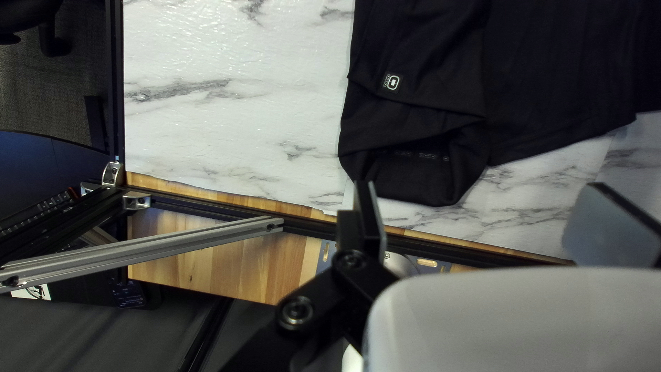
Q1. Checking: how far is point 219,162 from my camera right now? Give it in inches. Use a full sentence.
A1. Along the camera's viewing axis, point 219,162 is 19.3 in out.

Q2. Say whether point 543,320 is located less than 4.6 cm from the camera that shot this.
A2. no

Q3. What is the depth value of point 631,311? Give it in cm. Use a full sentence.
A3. The depth of point 631,311 is 7.0 cm.

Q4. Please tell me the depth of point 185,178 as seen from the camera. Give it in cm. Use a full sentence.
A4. From the lens, point 185,178 is about 50.2 cm away.

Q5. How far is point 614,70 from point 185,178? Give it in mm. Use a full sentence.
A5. A straight line from point 614,70 to point 185,178 would be 539 mm long.

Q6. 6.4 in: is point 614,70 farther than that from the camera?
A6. yes

